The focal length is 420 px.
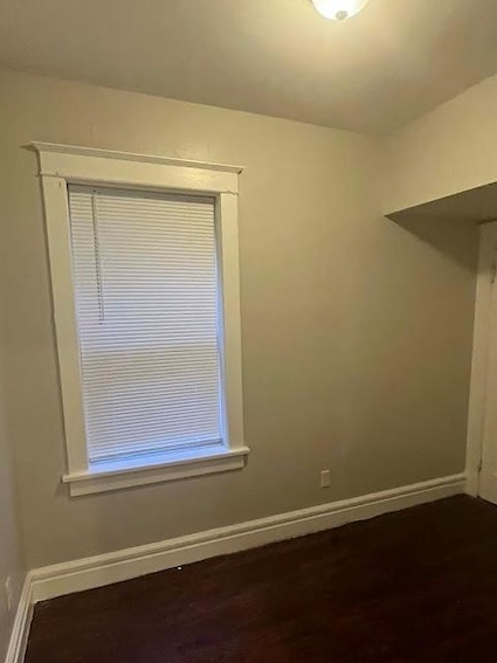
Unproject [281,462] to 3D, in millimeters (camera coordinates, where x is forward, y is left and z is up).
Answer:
(2632, -214, -855)

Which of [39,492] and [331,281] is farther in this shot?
[331,281]

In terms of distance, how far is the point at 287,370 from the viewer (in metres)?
2.62

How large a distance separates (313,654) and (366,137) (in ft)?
9.42

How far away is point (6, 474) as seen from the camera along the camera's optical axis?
1845 mm

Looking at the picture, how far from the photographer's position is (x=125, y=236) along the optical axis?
2.29 m

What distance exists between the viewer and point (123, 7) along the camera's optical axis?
5.49 feet

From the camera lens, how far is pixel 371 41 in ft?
6.07

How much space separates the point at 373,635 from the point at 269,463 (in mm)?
1070

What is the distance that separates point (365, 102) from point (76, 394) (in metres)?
2.19

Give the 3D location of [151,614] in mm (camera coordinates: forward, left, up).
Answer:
(1982, 483, -1418)

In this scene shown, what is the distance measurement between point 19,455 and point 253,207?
1.82 meters

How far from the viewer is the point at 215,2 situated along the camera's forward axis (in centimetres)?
165

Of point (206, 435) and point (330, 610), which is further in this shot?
point (206, 435)

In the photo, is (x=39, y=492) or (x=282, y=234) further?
(x=282, y=234)

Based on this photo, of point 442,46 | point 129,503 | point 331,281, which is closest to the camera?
point 442,46

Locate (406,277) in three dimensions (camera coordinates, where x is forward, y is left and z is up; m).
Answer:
(2.93, -1.10, 0.36)

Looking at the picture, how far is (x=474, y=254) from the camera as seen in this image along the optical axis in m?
3.15

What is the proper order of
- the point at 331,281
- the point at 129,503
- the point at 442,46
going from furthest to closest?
the point at 331,281 > the point at 129,503 > the point at 442,46

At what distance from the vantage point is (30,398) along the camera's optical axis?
82.3 inches

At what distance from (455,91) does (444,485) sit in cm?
263

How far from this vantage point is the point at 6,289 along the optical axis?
80.4 inches

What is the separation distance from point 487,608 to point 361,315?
176 centimetres
